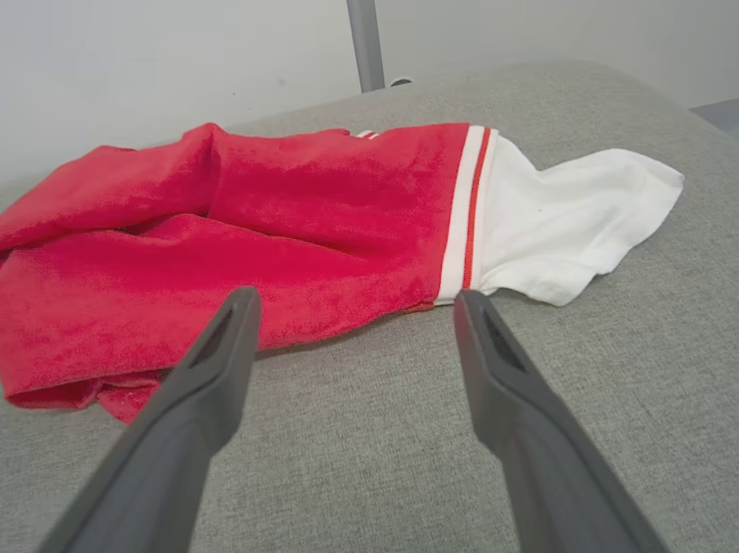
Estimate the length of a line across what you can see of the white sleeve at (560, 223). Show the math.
True span ≈ 8.6 cm
Edge pixels: (481, 214), (650, 234)
Span in pixels = sqrt((650 - 481)^2 + (234 - 214)^2) = 170 px
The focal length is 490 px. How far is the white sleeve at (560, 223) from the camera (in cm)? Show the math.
Depth = focal length * true span / span in pixels = 490 * 8.6 / 170 = 24.8 cm
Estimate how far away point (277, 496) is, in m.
0.191
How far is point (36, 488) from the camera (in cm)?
20.6
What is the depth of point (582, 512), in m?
0.060
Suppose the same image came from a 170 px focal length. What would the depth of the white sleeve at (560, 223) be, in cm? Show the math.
Depth = focal length * true span / span in pixels = 170 * 8.6 / 170 = 8.6 cm
